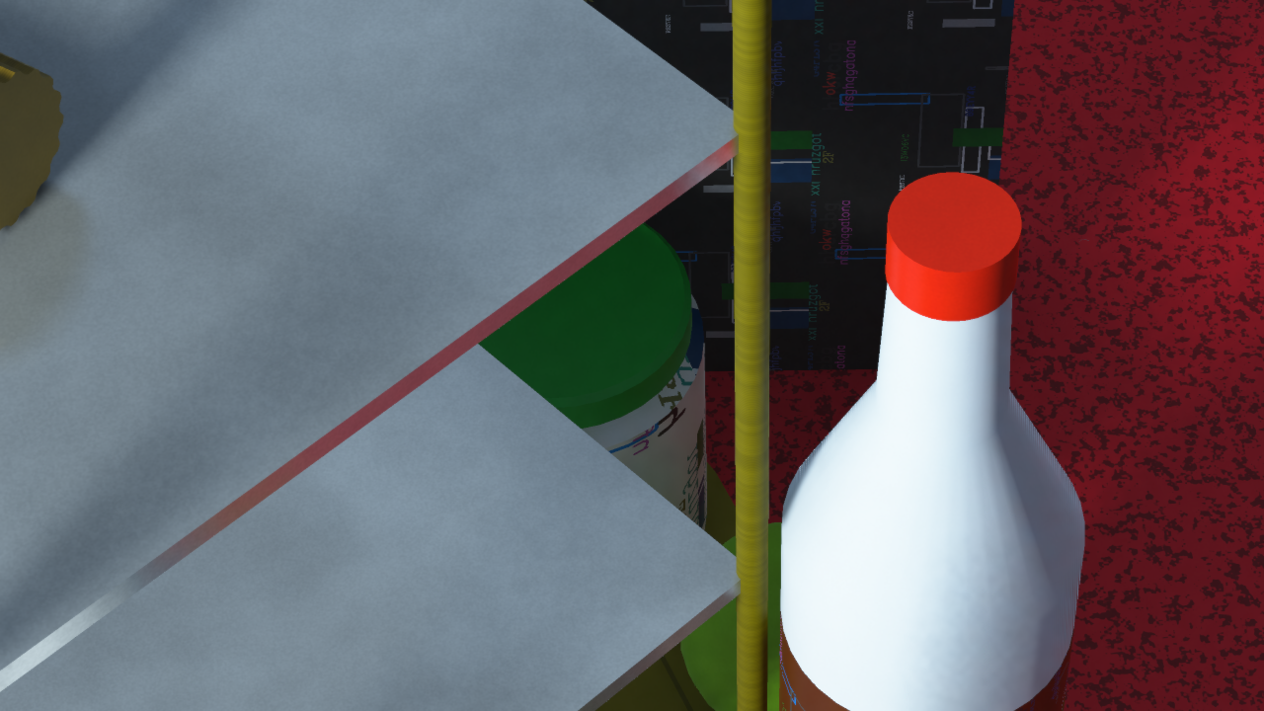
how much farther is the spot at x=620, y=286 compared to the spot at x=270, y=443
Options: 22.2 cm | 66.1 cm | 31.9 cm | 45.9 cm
31.9 cm
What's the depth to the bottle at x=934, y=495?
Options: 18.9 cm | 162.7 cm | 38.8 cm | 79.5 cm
79.5 cm
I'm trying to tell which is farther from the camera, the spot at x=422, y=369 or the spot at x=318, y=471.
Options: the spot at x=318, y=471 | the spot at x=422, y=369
the spot at x=318, y=471
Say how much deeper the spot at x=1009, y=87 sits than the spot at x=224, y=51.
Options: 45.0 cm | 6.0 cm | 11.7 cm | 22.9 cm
45.0 cm
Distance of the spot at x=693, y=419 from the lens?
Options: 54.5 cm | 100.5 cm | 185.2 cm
100.5 cm
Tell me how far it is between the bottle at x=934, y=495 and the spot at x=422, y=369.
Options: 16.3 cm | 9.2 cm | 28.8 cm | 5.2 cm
16.3 cm
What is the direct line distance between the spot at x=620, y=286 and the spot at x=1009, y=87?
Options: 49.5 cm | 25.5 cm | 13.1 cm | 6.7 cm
25.5 cm
